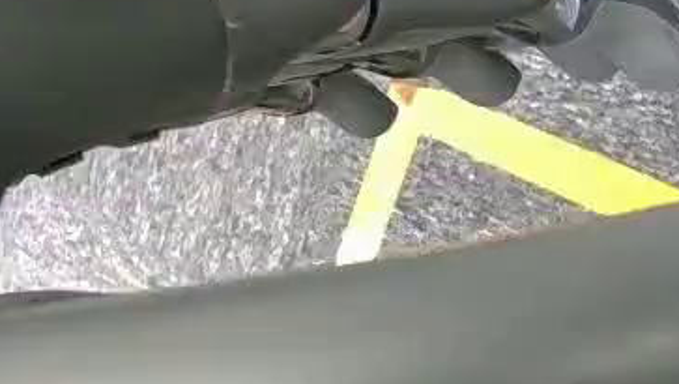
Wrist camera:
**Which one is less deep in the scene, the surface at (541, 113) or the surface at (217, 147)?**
the surface at (541, 113)

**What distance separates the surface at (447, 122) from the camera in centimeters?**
about 70.1 centimeters

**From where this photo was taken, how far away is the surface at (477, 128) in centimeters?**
about 68.2 centimeters

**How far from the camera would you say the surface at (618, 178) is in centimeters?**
about 60.0 centimeters

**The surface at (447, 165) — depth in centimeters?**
about 70.4 centimeters

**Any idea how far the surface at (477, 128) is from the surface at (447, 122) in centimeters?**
about 3.1 centimeters

